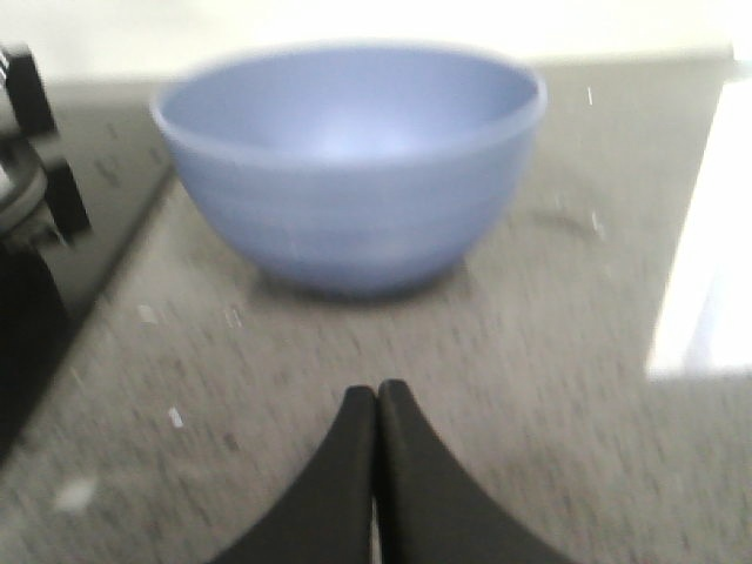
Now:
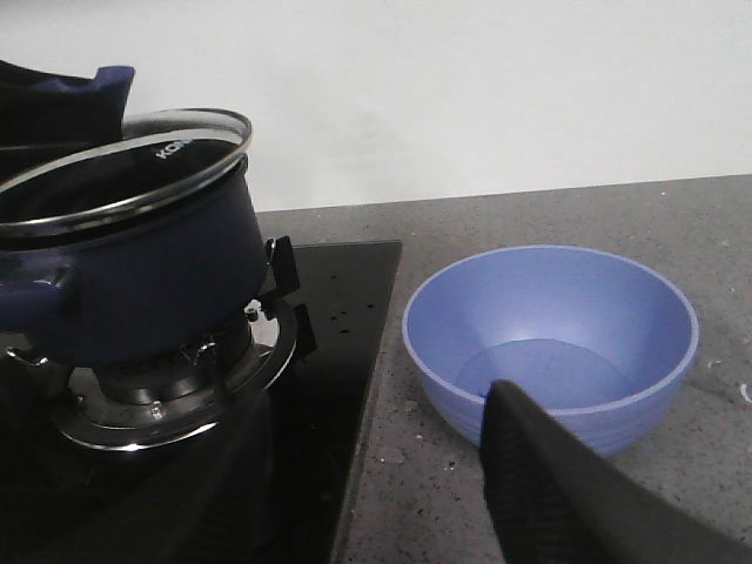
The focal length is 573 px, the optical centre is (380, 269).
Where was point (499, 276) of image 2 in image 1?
[316, 94]
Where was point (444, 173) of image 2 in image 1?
[272, 42]
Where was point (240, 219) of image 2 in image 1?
out of view
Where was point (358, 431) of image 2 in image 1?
[108, 283]
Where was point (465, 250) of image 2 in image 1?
hidden
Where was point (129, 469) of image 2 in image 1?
out of view
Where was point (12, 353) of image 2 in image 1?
out of view
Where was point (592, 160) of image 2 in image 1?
[438, 38]
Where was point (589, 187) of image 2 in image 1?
hidden
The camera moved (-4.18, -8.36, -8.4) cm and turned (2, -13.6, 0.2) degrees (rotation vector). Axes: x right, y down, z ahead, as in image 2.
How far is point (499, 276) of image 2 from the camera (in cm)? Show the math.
Same point in image 1: (316, 94)
Lens distortion: small
Without the rotation = (316, 94) rotated by (-2, 13.6, -0.2) degrees = (452, 115)
Disparity in y = 115 - 276 = -161 px
Pixels from centre = 115 - 269 = -154 px
Depth = (focal length * move down - pixels from centre * move ahead) / disparity = (573 * (-8.36) - (-154) * (-8.4)) / (-161) = (-4790.28 - 1293.6) / (-161) = -6083.88 / (-161) = 37.8 cm
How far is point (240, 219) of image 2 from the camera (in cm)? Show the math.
Same point in image 1: out of view, so can't triangulate
Estimated depth ~ 36.2 cm
